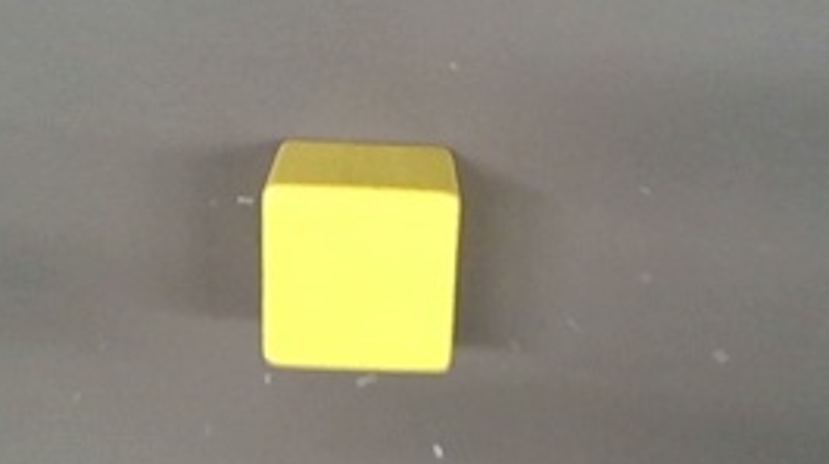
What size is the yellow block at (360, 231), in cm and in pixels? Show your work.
True size ~ 6.3 cm
Endpoints: (356, 370), (363, 146)
Apparent size = sqrt((363 - 356)**2 + (370 - 146)**2) = 224 px
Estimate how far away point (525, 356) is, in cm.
37.4
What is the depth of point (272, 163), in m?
0.353
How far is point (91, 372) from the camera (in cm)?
37.7
